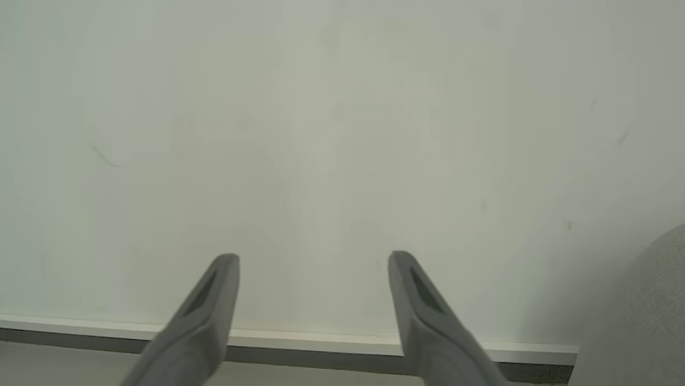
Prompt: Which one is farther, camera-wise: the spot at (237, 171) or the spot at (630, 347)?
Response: the spot at (237, 171)

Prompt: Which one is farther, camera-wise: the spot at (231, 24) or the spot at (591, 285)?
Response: the spot at (591, 285)

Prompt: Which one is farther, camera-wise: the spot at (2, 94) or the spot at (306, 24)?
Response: the spot at (2, 94)

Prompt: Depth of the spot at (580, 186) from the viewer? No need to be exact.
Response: 37 centimeters

